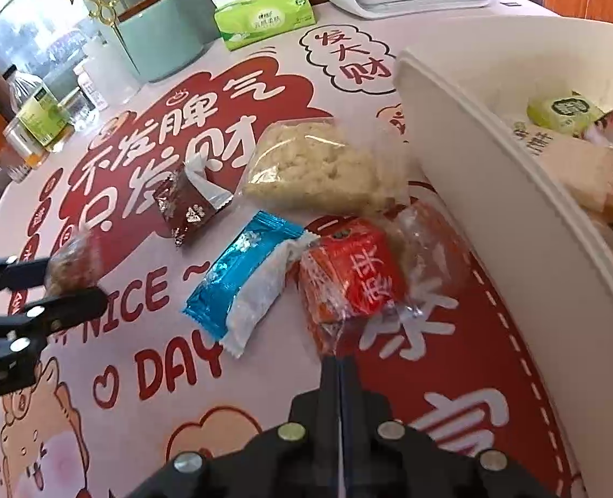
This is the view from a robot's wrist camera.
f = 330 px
depth reading for the spot at pixel (90, 113) = 18.0 in
depth to the spot at pixel (490, 321) = 5.6 in
range to the spot at pixel (552, 224) = 3.1 in
the spot at pixel (593, 403) depth estimate = 2.9 in
